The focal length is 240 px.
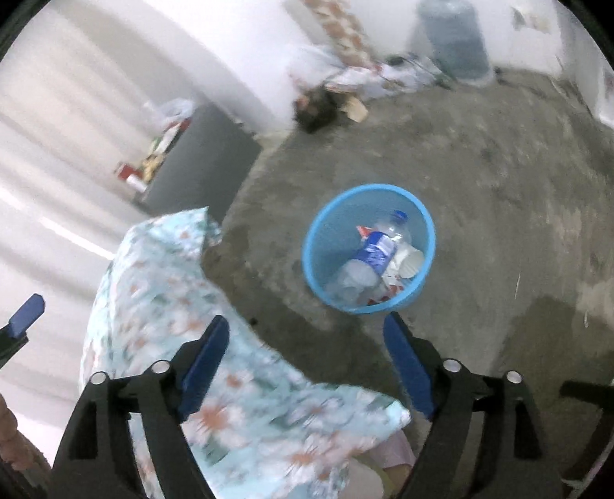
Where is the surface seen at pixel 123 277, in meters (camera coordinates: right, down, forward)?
(-0.309, 0.044, 0.320)

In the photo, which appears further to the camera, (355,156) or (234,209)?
(234,209)

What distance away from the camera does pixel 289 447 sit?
0.161 metres

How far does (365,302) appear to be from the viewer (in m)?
0.403

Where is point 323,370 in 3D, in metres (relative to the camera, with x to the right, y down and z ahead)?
(0.043, 0.318, 0.581)

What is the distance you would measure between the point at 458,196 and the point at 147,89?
1469mm

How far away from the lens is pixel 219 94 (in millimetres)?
1006

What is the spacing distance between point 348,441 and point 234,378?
0.146m

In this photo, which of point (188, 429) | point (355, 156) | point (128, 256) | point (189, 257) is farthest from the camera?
point (355, 156)

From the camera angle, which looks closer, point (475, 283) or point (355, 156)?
point (475, 283)

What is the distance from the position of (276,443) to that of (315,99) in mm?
1085

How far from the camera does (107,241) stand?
871 mm

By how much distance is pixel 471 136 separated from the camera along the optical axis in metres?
0.578

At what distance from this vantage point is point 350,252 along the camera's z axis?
573 millimetres

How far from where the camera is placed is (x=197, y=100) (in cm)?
109.4

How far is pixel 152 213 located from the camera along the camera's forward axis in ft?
3.372

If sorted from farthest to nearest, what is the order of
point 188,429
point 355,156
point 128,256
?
point 355,156, point 128,256, point 188,429

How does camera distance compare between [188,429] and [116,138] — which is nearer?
[188,429]

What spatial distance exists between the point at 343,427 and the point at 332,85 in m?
1.145

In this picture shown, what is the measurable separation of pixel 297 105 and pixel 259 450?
1185mm

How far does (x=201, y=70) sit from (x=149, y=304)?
45.13 inches

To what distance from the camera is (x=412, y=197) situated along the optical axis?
15.55 inches

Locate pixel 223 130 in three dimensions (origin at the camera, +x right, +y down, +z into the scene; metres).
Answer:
(-0.388, -0.560, 0.989)
